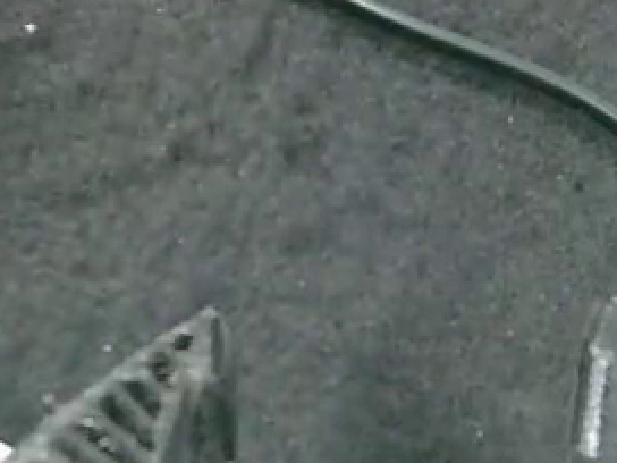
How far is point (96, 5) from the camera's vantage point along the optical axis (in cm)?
17.6

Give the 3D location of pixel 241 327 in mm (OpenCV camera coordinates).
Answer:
(-10, 15, 158)

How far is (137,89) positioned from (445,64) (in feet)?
0.170

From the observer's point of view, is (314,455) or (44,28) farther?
(44,28)

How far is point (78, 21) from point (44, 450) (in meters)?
0.095

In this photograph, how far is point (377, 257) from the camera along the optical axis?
0.162m

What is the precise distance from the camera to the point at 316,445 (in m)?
0.153

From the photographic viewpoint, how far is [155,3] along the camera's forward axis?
0.579 ft

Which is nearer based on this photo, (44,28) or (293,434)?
(293,434)

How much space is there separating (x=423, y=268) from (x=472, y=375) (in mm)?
18

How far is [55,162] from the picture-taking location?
6.57 inches

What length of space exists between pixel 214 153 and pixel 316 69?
0.023 m

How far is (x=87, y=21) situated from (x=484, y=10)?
0.223ft

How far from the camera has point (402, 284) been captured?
6.33 inches

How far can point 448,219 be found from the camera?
0.164 m

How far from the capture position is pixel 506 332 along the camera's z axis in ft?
0.520

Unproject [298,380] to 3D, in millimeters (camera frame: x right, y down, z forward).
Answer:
(-2, 22, 156)

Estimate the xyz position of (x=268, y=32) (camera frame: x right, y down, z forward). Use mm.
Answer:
(-7, -34, 175)

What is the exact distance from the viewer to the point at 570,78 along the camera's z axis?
17.2 centimetres
